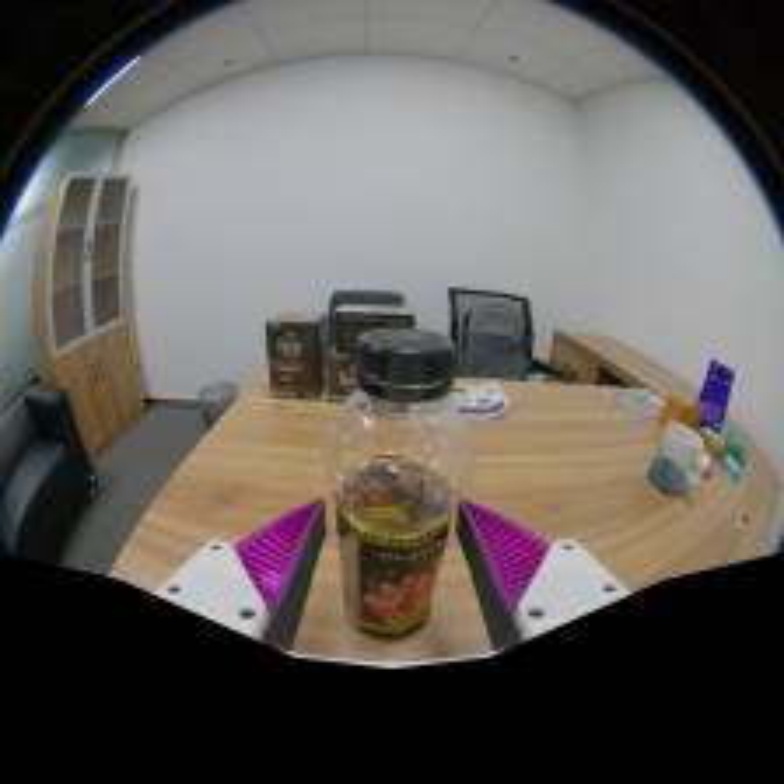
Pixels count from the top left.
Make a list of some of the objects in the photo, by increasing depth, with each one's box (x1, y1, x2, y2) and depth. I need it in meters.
1. brown box: [329, 304, 416, 354], 0.491 m
2. brown box: [266, 312, 326, 399], 0.515 m
3. brown box: [326, 350, 357, 402], 0.524 m
4. white plastic packet: [452, 382, 511, 416], 0.605 m
5. wooden cabinet: [550, 329, 644, 388], 1.150 m
6. black mesh office chair: [448, 287, 570, 382], 1.247 m
7. black mesh office chair: [329, 290, 406, 346], 1.457 m
8. gray trash can: [200, 382, 238, 430], 1.635 m

